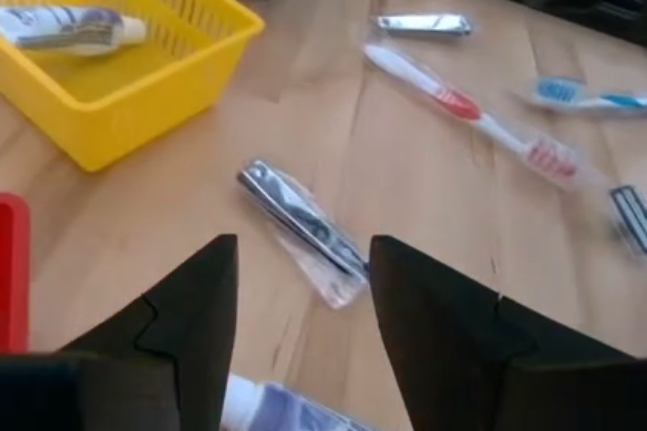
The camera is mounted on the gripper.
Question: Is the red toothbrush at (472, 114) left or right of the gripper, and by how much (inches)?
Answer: Roughly 4.9 in to the right.

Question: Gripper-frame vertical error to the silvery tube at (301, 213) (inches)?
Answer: Shift 1.7 in down.

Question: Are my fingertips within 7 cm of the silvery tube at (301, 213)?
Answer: No

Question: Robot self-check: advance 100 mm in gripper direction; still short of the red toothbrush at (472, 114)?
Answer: Yes

